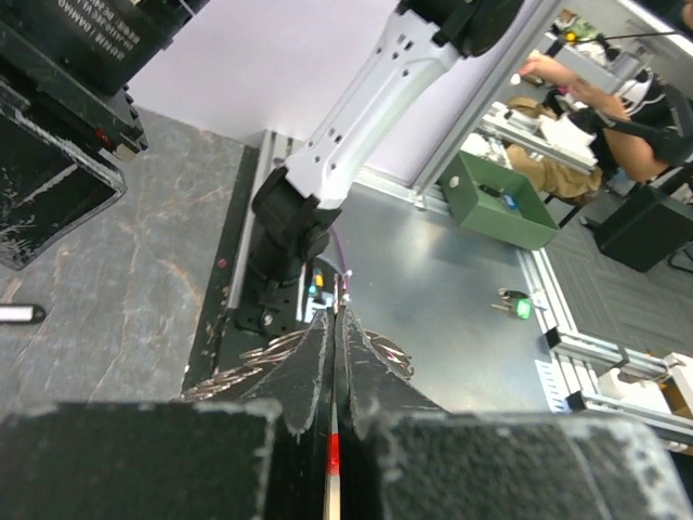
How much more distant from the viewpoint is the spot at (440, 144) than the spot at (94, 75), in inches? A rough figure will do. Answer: 24
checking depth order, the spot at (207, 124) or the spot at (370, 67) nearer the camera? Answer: spot at (370, 67)
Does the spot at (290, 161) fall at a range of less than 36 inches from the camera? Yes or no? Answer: yes
